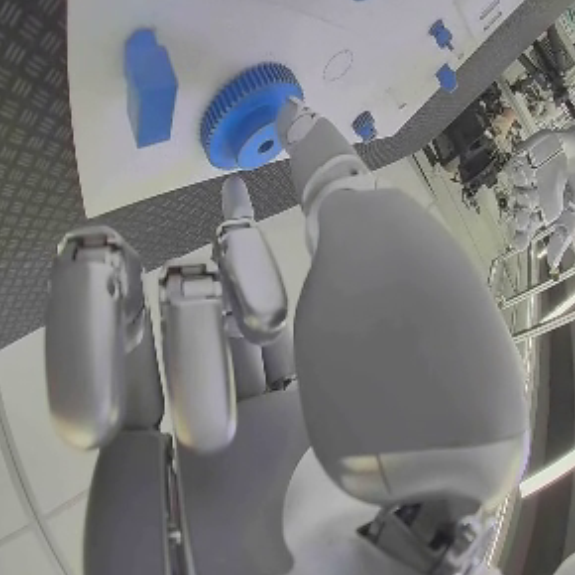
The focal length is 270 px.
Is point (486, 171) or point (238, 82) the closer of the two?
point (238, 82)

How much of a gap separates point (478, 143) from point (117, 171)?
2008 mm

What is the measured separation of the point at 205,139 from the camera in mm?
128

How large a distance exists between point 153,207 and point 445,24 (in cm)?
26.4

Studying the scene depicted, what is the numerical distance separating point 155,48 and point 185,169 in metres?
0.092

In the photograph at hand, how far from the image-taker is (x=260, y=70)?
0.367 feet

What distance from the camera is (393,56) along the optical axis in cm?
16.7

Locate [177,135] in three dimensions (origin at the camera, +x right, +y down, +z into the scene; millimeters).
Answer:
(-59, -61, 125)

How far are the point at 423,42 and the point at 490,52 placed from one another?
25.3 cm

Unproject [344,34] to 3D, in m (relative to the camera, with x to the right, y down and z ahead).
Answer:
(0.030, -0.113, 0.120)

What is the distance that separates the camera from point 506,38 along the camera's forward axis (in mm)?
250

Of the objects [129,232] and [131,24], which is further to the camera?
[129,232]

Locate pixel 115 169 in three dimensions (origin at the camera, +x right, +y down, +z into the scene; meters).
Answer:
(-0.090, -0.045, 0.119)

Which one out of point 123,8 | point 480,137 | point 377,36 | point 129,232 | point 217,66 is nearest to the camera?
point 123,8

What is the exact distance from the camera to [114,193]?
134 millimetres

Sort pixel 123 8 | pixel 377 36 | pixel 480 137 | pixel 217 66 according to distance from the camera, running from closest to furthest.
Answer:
pixel 123 8 → pixel 217 66 → pixel 377 36 → pixel 480 137

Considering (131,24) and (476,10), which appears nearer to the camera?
(131,24)

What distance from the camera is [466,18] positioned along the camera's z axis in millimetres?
147

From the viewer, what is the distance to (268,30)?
0.315 ft

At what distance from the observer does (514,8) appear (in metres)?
0.166

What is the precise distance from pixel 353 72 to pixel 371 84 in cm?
3.9

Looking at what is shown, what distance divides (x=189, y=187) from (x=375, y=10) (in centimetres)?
15.6

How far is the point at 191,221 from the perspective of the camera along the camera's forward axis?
0.235m
